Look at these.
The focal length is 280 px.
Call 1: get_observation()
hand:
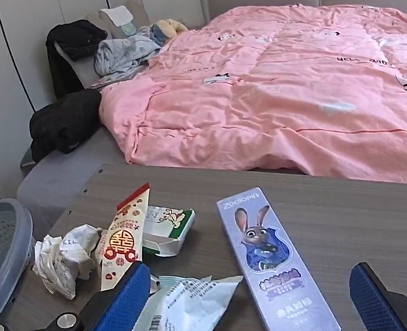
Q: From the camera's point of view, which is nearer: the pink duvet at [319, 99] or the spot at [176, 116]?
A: pink duvet at [319, 99]
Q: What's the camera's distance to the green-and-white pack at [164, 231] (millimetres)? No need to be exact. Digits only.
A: 247
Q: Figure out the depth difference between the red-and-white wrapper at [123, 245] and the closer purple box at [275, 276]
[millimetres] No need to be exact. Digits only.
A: 43
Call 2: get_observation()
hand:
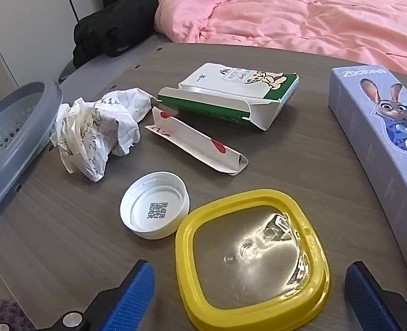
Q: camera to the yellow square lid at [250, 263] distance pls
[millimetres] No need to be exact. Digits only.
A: 109
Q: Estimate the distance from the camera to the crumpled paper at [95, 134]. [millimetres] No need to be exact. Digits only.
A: 178
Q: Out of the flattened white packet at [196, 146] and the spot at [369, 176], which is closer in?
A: spot at [369, 176]
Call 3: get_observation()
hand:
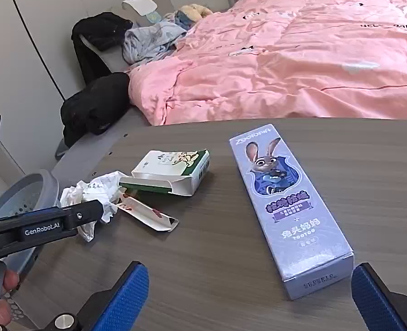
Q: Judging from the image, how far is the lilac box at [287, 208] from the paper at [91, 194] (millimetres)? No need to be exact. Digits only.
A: 200
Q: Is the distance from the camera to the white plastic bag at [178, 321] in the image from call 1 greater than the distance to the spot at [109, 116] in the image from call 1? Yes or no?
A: No
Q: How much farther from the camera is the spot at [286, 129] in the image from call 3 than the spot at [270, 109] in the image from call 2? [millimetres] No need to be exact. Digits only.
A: 125
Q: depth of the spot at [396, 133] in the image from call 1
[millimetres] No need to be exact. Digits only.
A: 416
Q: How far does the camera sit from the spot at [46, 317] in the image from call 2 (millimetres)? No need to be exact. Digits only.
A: 130
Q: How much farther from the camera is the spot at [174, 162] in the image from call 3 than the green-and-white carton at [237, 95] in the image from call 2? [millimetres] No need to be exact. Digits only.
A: 96
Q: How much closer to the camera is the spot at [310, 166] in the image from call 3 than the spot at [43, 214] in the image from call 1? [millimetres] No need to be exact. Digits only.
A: 443
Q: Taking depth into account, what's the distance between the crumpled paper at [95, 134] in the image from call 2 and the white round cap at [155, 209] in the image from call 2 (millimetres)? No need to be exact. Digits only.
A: 68
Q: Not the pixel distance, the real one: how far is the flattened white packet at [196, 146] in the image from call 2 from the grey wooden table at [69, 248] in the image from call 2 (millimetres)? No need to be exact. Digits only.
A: 106
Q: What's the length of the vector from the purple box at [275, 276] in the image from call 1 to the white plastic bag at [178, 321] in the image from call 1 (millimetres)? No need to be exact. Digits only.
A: 75
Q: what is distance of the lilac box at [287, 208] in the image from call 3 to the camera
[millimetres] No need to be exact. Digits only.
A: 172
